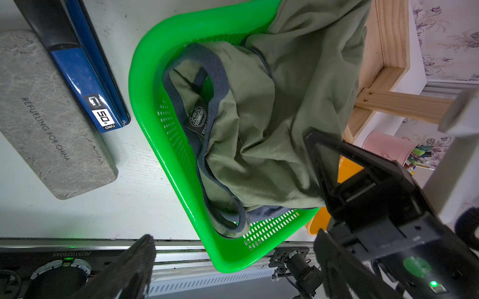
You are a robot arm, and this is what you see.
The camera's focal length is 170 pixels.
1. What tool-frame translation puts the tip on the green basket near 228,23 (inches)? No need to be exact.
0 inches to the left, then 5 inches up, then 5 inches forward
